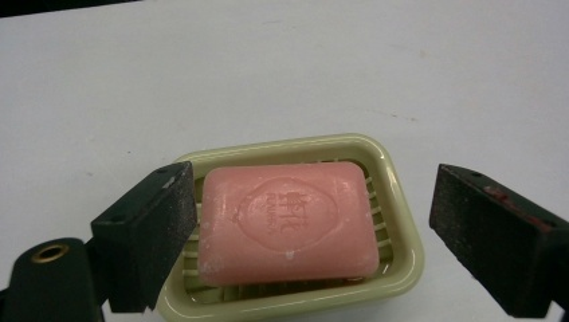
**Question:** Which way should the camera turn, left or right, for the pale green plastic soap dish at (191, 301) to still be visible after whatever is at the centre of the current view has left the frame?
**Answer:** left

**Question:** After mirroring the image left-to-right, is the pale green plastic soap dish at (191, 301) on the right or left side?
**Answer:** right

